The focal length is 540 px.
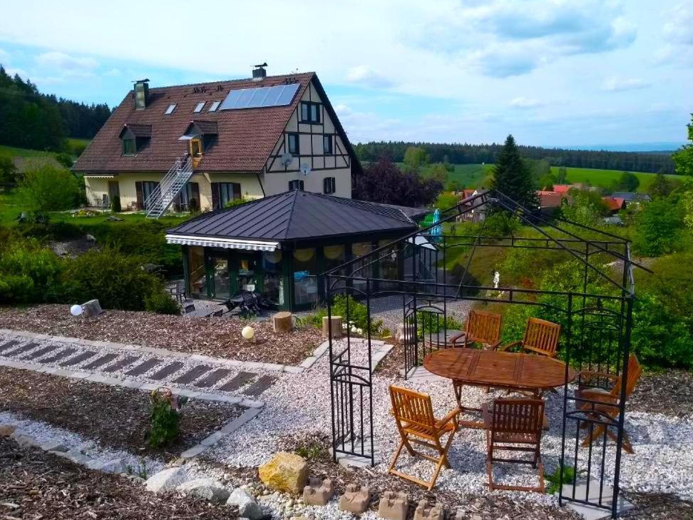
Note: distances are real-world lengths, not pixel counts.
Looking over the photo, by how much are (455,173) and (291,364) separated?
72.3m

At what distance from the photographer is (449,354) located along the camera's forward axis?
706cm

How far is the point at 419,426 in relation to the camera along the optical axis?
5.46m

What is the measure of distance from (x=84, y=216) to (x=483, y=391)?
27524 millimetres

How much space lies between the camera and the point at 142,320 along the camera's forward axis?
11564 mm

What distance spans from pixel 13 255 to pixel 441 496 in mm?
12865

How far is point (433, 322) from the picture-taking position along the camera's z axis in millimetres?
11051

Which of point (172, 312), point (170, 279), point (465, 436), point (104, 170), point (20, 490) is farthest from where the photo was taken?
point (104, 170)

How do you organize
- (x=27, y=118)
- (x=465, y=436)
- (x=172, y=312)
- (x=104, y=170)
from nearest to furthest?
(x=465, y=436)
(x=172, y=312)
(x=104, y=170)
(x=27, y=118)

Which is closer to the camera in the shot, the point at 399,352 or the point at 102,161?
the point at 399,352

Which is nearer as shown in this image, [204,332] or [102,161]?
[204,332]

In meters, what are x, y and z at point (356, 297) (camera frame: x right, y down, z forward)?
(0.29, 1.08, 15.47)

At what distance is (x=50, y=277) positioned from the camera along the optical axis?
1343 centimetres

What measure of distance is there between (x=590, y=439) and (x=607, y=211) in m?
49.7

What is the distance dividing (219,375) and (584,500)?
18.2 ft

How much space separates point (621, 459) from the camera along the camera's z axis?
5.66 metres

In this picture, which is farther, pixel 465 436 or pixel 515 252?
pixel 515 252

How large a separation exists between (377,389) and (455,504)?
2973 mm

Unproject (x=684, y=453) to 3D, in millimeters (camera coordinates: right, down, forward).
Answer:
(3604, 2063, 5808)

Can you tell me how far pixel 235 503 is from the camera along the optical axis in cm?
471

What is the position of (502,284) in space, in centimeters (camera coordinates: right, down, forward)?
(447, 69, 1554)

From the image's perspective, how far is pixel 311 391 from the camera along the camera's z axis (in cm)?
776

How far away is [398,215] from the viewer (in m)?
18.6
